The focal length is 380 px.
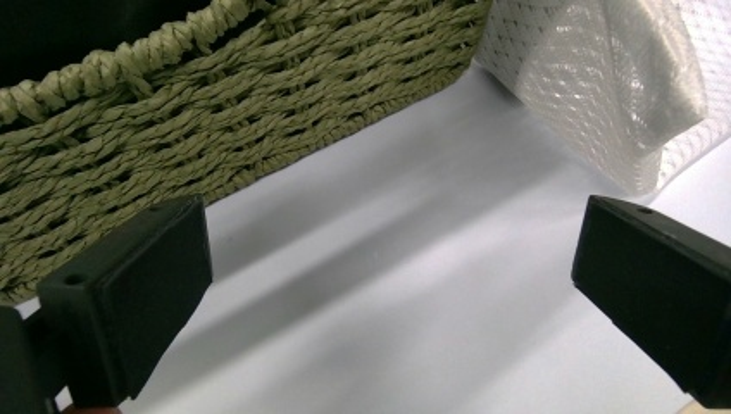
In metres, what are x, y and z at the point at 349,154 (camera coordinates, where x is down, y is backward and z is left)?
(-0.023, -0.162, 0.007)

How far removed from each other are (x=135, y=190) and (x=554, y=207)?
15.9cm

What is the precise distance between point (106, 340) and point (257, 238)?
93mm

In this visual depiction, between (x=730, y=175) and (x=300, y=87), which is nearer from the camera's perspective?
(x=300, y=87)

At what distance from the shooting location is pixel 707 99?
0.17 metres

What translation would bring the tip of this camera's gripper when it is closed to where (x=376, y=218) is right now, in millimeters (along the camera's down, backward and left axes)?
(3, -42, 5)

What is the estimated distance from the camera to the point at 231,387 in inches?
5.15

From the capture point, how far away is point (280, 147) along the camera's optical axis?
0.472ft

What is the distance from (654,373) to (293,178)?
0.506 ft

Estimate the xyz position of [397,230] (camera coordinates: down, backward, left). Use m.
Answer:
(0.009, -0.152, -0.013)

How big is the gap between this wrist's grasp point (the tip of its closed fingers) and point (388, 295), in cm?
4.5

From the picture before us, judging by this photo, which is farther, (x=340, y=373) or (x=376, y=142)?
(x=376, y=142)

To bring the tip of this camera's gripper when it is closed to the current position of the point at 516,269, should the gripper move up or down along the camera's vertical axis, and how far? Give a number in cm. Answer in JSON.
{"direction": "down", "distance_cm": 2.3}

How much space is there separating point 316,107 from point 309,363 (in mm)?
92

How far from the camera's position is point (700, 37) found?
0.616ft

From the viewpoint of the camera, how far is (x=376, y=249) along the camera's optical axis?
149 mm

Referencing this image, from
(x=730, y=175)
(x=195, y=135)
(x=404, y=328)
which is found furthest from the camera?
(x=730, y=175)

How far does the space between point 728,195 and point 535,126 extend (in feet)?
0.28

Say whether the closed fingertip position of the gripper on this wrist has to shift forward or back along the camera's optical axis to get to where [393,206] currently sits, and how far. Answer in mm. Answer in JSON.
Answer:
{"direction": "forward", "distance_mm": 44}

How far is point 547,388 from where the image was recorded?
132 mm

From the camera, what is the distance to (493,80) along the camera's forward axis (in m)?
0.18

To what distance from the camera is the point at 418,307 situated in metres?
0.14

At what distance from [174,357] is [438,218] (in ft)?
0.37

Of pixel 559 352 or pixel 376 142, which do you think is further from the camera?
pixel 376 142

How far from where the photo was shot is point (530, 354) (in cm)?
13.6

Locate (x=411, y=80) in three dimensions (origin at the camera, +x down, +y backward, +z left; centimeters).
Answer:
(-5.3, -15.5, -1.9)

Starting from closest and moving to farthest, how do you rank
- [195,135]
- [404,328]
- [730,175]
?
[195,135] → [404,328] → [730,175]
